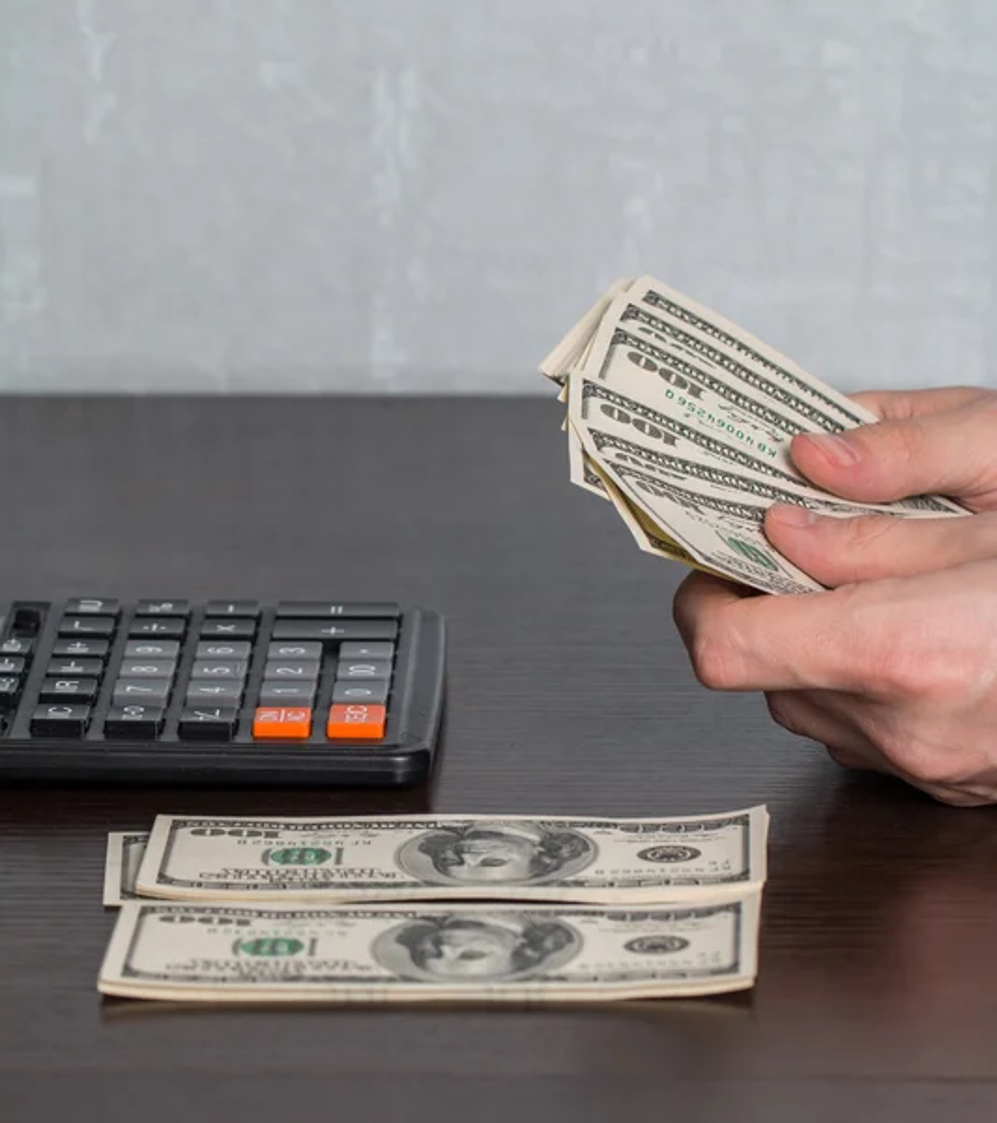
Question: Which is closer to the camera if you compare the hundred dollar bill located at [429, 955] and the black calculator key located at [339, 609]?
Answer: hundred dollar bill

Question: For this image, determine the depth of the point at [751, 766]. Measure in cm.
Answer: 77.3

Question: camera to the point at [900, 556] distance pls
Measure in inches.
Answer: 30.2

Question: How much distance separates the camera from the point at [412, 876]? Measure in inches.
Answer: 27.3

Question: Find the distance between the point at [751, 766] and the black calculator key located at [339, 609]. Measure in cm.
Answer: 13.3

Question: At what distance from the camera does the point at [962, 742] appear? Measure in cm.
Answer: 73.3

